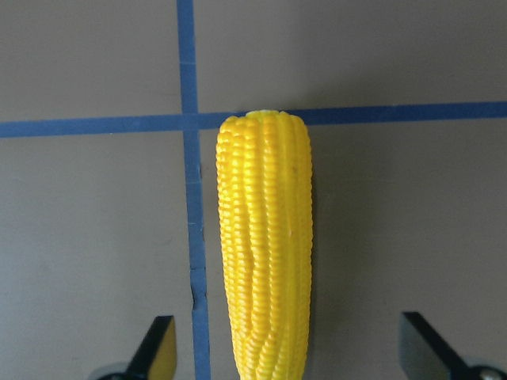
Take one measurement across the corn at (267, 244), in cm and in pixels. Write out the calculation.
Actual span ≈ 4.9 cm
Edge pixels: (221, 246), (311, 244)
Span in pixels = √((311 - 221)² + (246 - 244)²) = 90 px
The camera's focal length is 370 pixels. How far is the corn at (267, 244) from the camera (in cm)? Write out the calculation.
Depth = focal length × actual span / span in pixels = 370 × 4.9 / 90 = 20.1 cm
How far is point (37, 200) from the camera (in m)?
0.230
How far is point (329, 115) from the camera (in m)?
0.221
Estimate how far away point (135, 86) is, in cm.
22.1
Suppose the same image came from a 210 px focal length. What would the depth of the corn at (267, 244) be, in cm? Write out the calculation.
Depth = focal length × actual span / span in pixels = 210 × 4.9 / 90 = 11.4 cm
